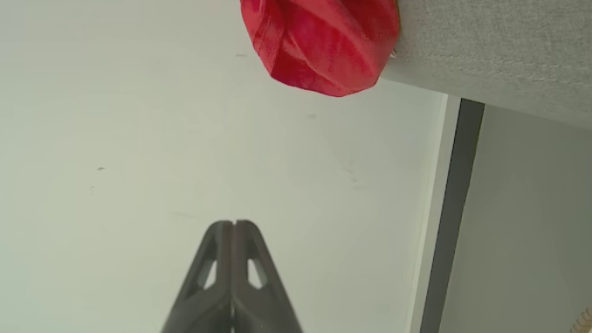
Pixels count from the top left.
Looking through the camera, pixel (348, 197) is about 73.5 centimetres away.
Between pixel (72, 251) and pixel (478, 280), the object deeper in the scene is pixel (478, 280).
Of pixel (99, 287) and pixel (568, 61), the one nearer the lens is pixel (568, 61).
